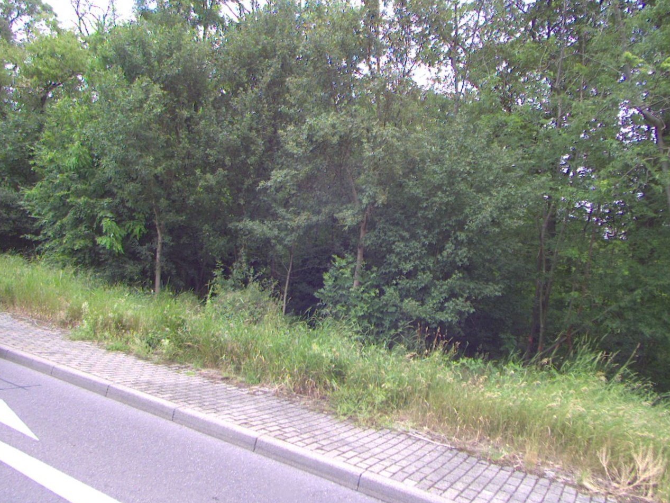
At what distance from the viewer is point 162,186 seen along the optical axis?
14704mm

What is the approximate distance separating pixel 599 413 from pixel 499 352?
9.83m

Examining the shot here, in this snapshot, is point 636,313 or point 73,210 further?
point 73,210

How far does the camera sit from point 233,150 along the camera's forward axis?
13.5m

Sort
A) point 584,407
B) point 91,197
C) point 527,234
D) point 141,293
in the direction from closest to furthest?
1. point 584,407
2. point 141,293
3. point 91,197
4. point 527,234

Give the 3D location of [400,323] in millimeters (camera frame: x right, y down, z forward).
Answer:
(1264, 1337, 9990)

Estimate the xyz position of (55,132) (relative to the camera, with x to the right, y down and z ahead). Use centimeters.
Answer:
(-865, -352, 1627)

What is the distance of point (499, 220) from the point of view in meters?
10.1

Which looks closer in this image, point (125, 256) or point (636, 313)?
point (636, 313)

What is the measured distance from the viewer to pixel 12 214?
17946 mm

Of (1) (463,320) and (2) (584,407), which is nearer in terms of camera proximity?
(2) (584,407)

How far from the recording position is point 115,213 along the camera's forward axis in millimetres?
14778

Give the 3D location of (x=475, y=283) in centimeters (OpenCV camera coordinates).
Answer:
(284, 63, 1059)

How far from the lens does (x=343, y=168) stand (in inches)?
448

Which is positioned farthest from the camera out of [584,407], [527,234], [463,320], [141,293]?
[527,234]

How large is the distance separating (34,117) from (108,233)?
785 cm

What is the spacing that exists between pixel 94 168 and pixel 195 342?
1074 centimetres

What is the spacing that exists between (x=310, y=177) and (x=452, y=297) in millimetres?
3977

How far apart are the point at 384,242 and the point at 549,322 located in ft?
22.9

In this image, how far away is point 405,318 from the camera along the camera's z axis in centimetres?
1076

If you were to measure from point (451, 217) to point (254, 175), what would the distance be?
557 centimetres

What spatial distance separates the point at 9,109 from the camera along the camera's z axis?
2090 centimetres

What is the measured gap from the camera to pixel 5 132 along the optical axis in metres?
18.7
